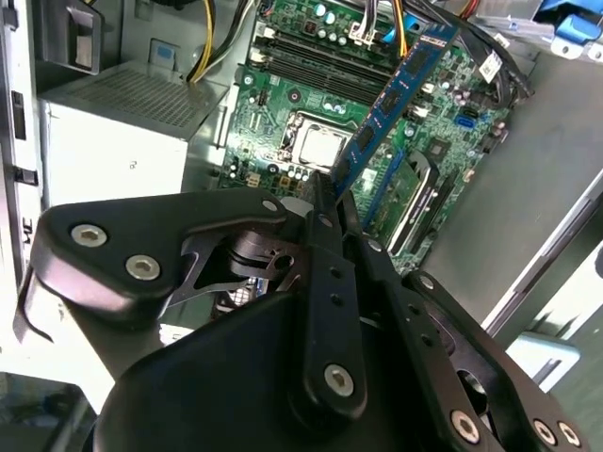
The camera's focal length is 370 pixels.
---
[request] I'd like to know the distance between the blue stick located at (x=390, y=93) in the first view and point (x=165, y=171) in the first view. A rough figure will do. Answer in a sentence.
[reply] The actual distance between the blue stick located at (x=390, y=93) in the first view and point (x=165, y=171) in the first view is close to 0.14 m.
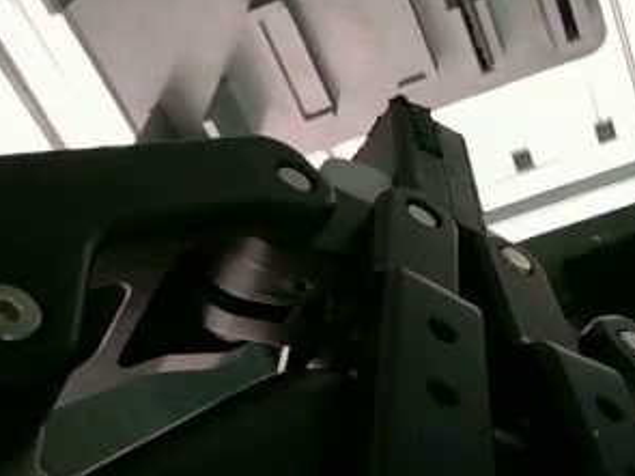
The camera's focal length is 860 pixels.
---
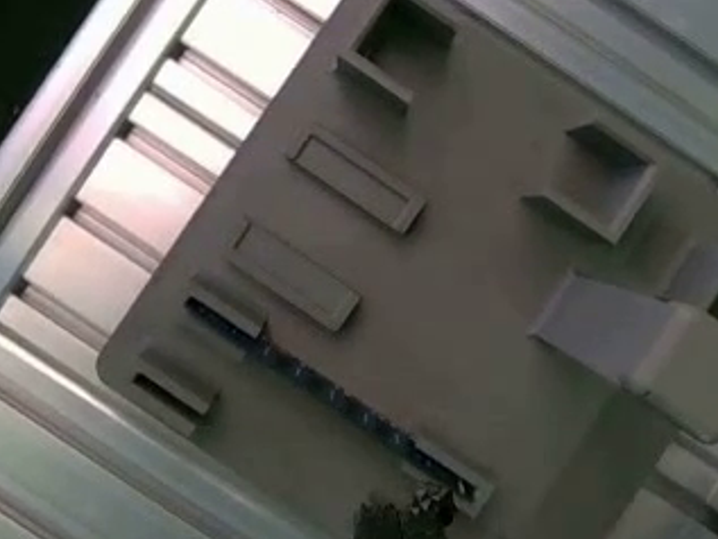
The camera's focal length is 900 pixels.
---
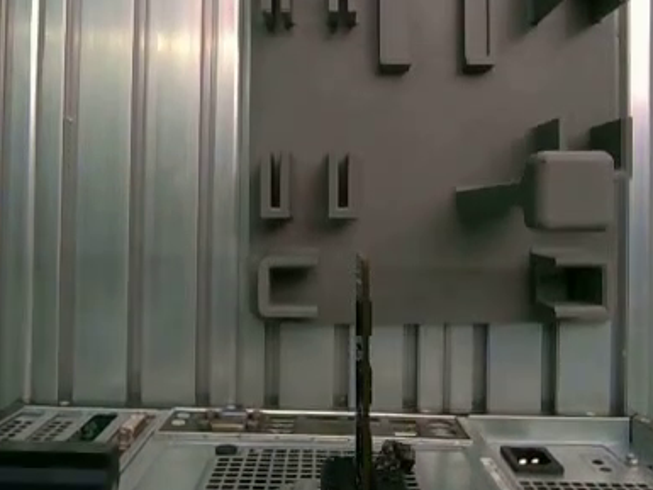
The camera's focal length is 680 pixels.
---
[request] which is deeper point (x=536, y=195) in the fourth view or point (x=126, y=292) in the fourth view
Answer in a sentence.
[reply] Between point (x=536, y=195) in the fourth view and point (x=126, y=292) in the fourth view, the greater distance from the camera belongs to point (x=126, y=292) in the fourth view.
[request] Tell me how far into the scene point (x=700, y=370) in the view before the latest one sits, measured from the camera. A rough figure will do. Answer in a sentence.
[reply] The picture puts point (x=700, y=370) in the view before the latest one at a depth of 0.24 m.
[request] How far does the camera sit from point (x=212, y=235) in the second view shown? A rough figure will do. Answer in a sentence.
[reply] The distance from the camera to point (x=212, y=235) in the second view shown comes out to 0.11 m.
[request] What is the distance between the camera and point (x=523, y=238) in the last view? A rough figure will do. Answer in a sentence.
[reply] Looking through the camera, point (x=523, y=238) in the last view is about 0.38 m away.
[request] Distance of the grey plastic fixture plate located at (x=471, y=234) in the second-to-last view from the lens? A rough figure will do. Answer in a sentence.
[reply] In camera coordinates, the grey plastic fixture plate located at (x=471, y=234) in the second-to-last view has a depth of 0.37 m.
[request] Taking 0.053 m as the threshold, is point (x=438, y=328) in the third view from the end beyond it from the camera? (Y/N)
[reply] Y
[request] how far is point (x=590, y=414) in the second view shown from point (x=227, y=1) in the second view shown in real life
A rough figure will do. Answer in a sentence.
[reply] The actual distance between point (x=227, y=1) in the second view shown and point (x=590, y=414) in the second view shown is close to 0.30 m.
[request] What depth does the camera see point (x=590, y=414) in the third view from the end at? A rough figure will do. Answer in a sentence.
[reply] Looking through the camera, point (x=590, y=414) in the third view from the end is about 0.09 m away.
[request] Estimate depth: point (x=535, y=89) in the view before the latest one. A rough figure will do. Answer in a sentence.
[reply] The distance between the lens and point (x=535, y=89) in the view before the latest one is 0.37 m.
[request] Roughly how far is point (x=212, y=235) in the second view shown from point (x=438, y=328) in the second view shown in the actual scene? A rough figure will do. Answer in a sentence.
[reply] The vector from point (x=212, y=235) in the second view shown to point (x=438, y=328) in the second view shown has a length of 0.03 m.
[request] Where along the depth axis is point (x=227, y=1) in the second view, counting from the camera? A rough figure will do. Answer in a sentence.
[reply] The distance from the camera to point (x=227, y=1) in the second view comes out to 0.36 m.
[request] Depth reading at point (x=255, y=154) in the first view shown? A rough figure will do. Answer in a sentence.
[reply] Point (x=255, y=154) in the first view shown lies at roughly 0.37 m from the camera.
